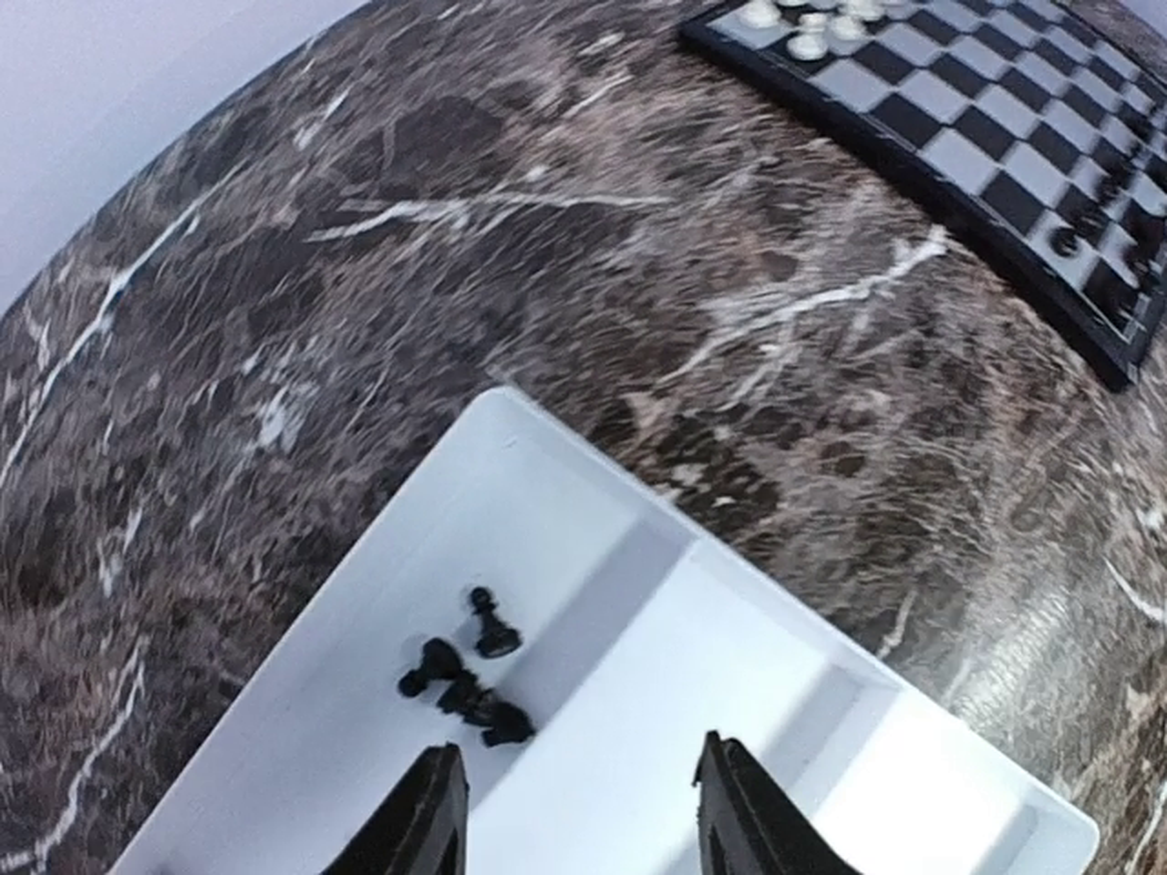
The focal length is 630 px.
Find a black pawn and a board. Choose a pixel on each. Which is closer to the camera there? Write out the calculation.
Black pawn: at (500, 638), depth ≈ 19.6 cm
Board: at (998, 110), depth ≈ 23.9 cm
Depths: 19.6 < 23.9
Closer to the camera: black pawn
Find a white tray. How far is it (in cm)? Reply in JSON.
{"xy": [662, 642], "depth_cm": 19.9}
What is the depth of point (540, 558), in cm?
21.2
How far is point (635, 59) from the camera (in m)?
0.29
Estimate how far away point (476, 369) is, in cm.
24.1
